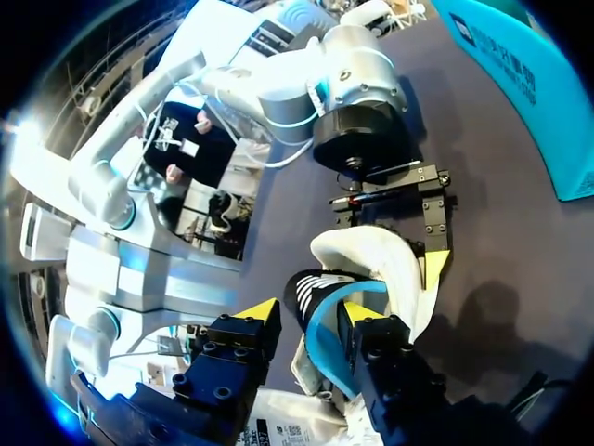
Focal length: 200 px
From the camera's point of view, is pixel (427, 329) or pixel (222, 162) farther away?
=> pixel (222, 162)
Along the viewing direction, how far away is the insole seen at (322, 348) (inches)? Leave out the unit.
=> 3.7
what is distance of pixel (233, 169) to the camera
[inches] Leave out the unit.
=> 45.3
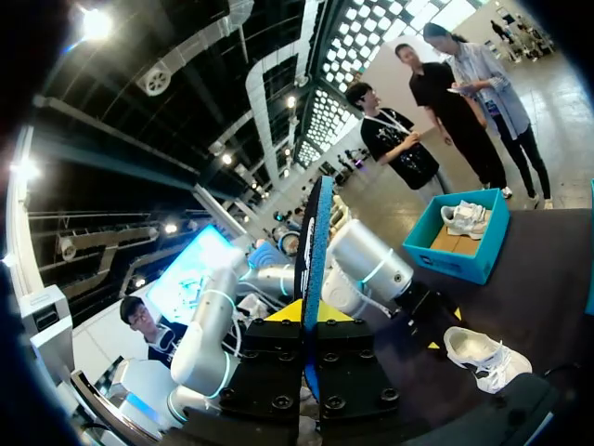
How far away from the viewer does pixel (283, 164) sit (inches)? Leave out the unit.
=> 295.4
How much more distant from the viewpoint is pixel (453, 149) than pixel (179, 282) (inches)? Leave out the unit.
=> 48.3
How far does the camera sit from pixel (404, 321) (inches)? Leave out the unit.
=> 23.9
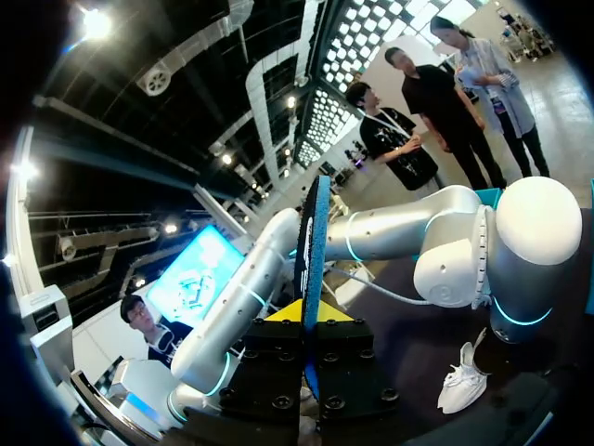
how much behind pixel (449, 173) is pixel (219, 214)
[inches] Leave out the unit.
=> 141.6
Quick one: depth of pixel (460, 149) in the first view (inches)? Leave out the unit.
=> 6.6
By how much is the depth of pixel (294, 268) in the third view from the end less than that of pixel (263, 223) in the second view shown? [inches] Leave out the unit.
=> 263.1
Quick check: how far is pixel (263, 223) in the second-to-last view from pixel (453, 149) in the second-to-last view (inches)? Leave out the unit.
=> 248.0
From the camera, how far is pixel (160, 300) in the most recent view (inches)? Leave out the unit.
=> 53.0
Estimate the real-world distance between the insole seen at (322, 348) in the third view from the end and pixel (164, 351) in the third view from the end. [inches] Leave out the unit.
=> 112.5
